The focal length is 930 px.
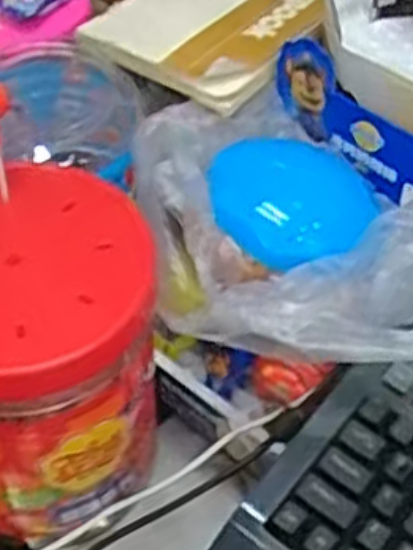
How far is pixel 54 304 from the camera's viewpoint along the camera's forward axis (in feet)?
1.58

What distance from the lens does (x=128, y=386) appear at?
513mm

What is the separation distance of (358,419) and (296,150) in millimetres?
189

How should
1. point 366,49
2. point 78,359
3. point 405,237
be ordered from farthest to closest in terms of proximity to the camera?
point 366,49 → point 405,237 → point 78,359

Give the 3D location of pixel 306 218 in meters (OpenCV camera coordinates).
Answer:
(0.063, -0.036, 0.585)

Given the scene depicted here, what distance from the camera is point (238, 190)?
59.2 centimetres

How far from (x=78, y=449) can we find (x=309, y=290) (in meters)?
0.16

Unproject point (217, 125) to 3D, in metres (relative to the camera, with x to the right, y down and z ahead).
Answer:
(0.007, -0.100, 0.619)

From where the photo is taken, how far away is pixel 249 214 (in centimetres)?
57.8

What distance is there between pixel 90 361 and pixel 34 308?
43 mm

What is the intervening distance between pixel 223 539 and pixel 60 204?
7.95 inches

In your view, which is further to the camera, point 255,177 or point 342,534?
point 255,177

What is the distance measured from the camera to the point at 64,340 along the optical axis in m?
0.46

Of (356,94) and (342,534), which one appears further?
(356,94)

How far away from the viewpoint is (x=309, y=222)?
58.4 centimetres

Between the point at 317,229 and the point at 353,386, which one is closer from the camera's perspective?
the point at 353,386

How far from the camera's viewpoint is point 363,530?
46.8cm

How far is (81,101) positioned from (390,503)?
14.08 inches

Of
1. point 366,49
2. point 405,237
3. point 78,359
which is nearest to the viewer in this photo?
point 78,359

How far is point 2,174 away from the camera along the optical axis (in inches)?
20.63

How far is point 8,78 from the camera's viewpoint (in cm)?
63.7

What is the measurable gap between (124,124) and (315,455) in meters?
0.27

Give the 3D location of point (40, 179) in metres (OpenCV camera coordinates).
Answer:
(-0.096, -0.055, 0.535)
